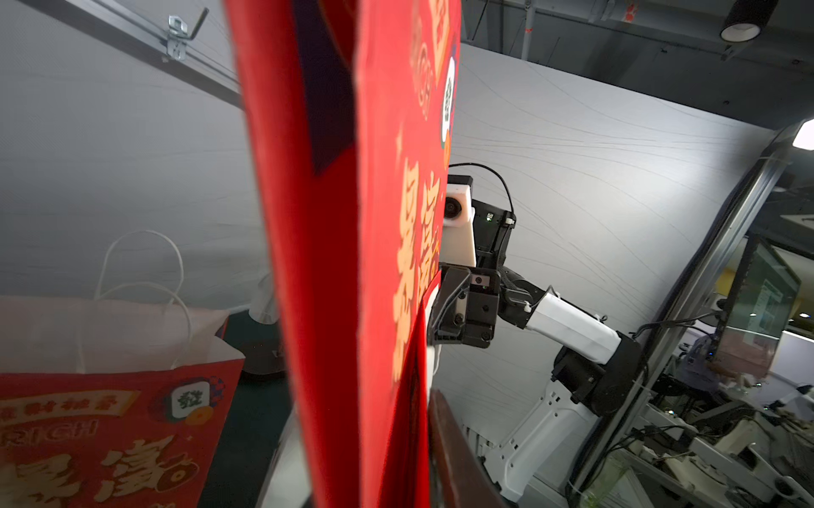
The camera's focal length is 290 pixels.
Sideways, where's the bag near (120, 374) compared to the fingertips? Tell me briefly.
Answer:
From here, 26.0 cm to the left.
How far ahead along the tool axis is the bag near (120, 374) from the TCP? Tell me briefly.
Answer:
12.2 cm along the approach axis.
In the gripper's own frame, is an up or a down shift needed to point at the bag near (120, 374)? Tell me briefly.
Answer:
It's down in the gripper's frame.
